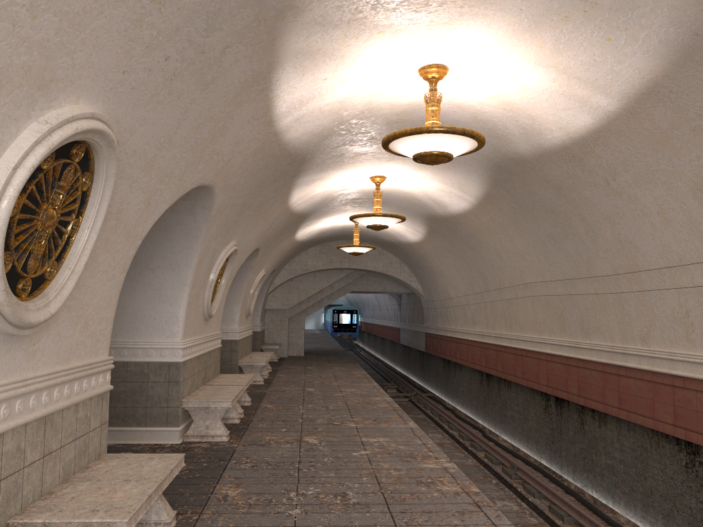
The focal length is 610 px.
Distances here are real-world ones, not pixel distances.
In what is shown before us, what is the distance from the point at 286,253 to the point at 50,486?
13687 mm

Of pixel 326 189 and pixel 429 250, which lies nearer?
pixel 326 189

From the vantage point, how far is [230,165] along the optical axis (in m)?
6.20

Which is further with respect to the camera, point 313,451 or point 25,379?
point 313,451

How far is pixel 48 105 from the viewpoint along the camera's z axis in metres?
2.78

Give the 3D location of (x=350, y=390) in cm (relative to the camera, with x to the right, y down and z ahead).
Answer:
(-2, 263, 1265)

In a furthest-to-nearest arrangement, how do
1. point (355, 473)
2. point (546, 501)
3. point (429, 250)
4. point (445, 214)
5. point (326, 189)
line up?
1. point (429, 250)
2. point (445, 214)
3. point (326, 189)
4. point (546, 501)
5. point (355, 473)

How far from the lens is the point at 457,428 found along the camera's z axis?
45.0ft

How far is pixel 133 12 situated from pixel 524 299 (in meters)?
9.46

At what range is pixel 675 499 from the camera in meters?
6.84

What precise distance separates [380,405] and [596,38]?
7.26 m

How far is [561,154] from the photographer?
23.2 feet

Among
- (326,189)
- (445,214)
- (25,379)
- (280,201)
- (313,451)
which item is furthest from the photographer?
(445,214)

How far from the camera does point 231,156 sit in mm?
6006

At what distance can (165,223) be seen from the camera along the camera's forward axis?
22.8 ft

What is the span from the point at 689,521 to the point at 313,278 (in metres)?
15.5

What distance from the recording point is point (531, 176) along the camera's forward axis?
8120 millimetres

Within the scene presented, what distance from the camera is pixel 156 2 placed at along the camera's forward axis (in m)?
3.02

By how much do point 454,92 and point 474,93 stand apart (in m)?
0.21

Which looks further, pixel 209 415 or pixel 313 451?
pixel 209 415

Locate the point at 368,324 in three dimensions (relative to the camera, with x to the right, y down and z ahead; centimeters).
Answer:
(114, 412, 4128)

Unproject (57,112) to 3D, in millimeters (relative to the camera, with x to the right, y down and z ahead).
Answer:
(-1377, -705, 2849)

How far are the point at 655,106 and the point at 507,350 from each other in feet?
25.5
